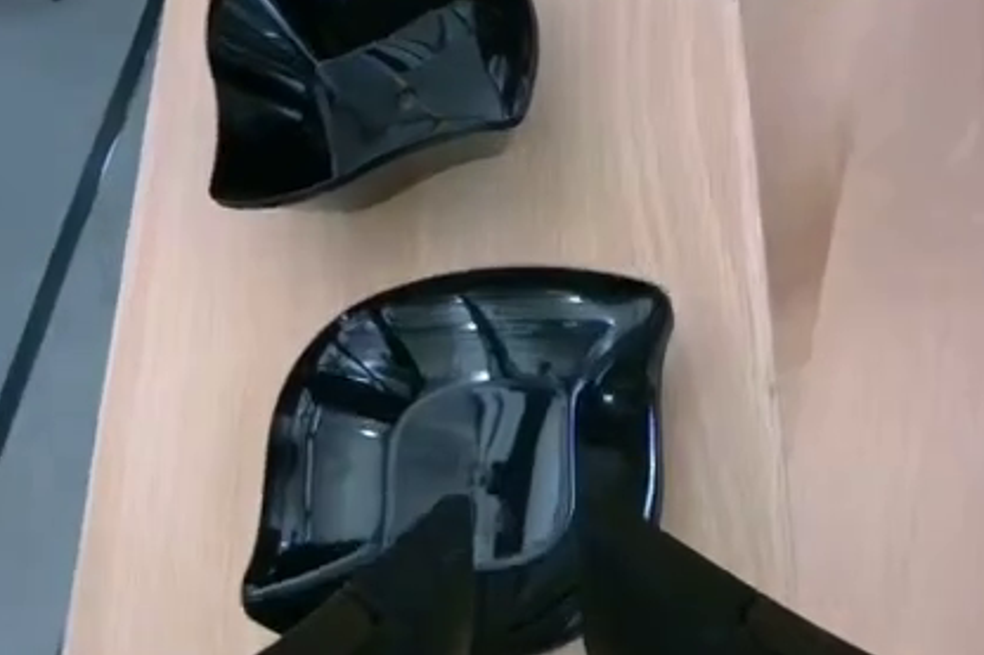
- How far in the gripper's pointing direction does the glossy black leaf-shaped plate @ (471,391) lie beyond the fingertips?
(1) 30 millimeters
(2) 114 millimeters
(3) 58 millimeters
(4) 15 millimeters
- 3
